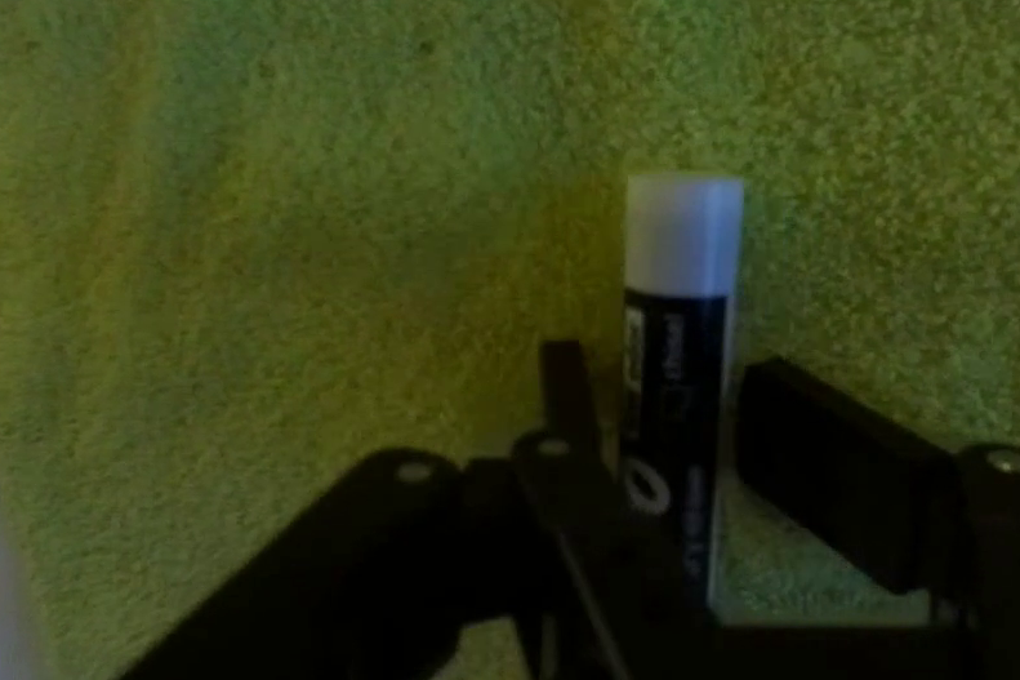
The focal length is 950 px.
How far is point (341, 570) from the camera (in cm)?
10.1
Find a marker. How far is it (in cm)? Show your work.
Position in the image: (682, 318)
Opposite edges: (622, 382), (725, 390)
Size in pixels = √((725 − 622)² + (390 − 382)²) = 103 px
True size ≈ 1.7 cm
Depth = focal length × true size ÷ size in pixels = 950 × 1.7 ÷ 103 = 15.7 cm
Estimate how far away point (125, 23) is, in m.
0.195
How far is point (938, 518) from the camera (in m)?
0.123
